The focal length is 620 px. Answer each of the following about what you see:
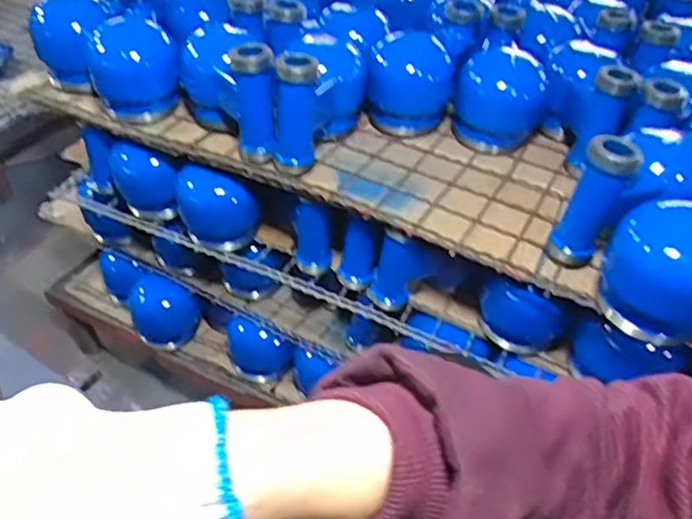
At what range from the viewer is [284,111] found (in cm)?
58.2

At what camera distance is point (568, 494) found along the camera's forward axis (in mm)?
237

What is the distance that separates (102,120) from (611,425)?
2.017ft

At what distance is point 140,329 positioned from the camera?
864 millimetres

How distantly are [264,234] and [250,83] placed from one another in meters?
0.203

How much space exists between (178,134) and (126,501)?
0.572 metres

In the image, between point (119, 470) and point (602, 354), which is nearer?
point (119, 470)

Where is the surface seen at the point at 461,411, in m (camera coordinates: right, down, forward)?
(0.042, 0.055, 0.225)

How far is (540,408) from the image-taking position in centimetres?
25.4

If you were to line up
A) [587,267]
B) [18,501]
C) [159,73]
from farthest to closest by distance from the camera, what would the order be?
[159,73] > [587,267] > [18,501]

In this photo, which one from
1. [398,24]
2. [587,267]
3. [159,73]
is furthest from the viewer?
[398,24]

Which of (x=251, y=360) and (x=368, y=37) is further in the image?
(x=251, y=360)

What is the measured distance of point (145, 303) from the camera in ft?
2.798

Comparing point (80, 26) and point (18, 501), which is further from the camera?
point (80, 26)

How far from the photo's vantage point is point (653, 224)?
0.480m

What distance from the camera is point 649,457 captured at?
24.0cm

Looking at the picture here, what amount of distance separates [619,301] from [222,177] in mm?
408

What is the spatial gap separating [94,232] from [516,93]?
0.605 meters

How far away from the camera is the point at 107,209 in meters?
0.758

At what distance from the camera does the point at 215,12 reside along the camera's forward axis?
0.728m

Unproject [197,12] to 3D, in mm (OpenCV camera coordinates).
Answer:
(-176, -293, 725)

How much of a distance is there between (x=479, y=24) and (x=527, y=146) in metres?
0.153

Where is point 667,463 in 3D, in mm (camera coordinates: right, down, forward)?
(123, 78, 238)
